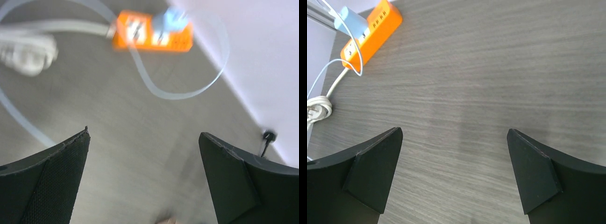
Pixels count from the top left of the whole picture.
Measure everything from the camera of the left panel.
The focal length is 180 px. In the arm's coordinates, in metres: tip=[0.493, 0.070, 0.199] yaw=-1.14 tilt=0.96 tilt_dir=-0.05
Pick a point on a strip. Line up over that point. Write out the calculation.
Strip: pixel (154, 36)
Going straight down, the gripper lands at: (86, 118)
Gap right in the image ≈ 0.109 m
Gap up in the image ≈ 0.139 m
Image right, in the arm's axes = (cos(yaw), sin(yaw)) = (cos(-1.14), sin(-1.14)) = (0.418, -0.909)
Image up, in the arm's axes = (-sin(yaw), cos(yaw)) = (0.909, 0.418)
Move = gap right × image right + gap up × image up = 0.109 × (0.418, -0.909) + 0.139 × (0.909, 0.418) = (0.172, -0.041) m
New position = tip + move = (0.493, 0.070) + (0.172, -0.041) = (0.665, 0.029) m
Distance to move = √(0.172² + (-0.041)²) = 0.177 m
Already lined up (within 0.02 m)? 0.177 ≥ 0.02, so no
